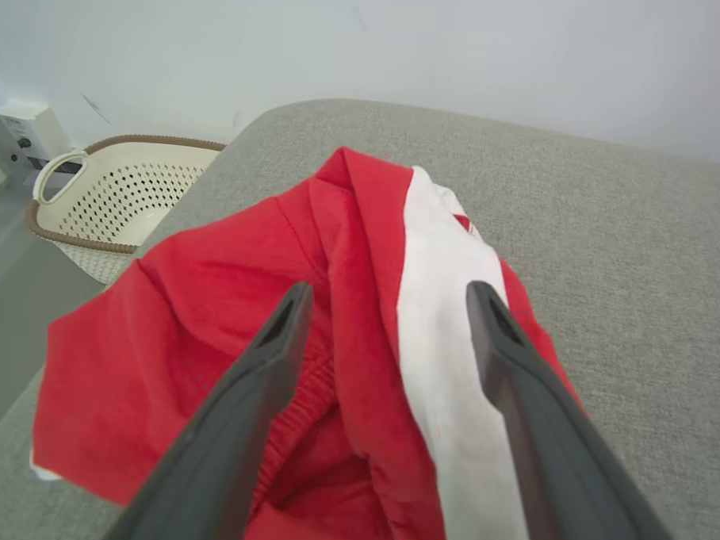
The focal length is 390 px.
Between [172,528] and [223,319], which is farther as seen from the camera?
[223,319]

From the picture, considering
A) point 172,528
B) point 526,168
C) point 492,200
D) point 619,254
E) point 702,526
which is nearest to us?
point 172,528

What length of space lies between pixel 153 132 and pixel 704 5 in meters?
0.703

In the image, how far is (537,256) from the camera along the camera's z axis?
206mm

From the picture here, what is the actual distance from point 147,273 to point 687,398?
23.6 centimetres

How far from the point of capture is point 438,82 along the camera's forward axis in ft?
1.450

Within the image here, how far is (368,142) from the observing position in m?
0.298

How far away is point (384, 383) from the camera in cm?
11.2

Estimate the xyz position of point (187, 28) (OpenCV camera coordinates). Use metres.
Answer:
(-0.208, -0.291, 0.457)

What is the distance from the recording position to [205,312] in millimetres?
151

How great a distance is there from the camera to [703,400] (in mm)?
158

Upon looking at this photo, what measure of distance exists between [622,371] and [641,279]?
6.1 centimetres

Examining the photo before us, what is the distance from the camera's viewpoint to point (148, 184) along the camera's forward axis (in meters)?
0.644

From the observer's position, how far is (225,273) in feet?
0.514

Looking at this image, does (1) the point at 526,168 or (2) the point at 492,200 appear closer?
(2) the point at 492,200

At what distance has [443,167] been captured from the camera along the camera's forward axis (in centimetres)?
26.0

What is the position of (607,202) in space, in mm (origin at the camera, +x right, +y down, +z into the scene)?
(160, -44, 240)

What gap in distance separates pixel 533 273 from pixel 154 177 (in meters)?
0.628

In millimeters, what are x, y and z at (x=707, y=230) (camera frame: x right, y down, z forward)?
(218, -25, 225)

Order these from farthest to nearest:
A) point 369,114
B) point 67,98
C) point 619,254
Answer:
point 67,98, point 369,114, point 619,254

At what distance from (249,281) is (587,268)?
0.563ft

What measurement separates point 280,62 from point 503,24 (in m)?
0.260

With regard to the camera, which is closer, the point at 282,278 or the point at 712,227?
the point at 282,278
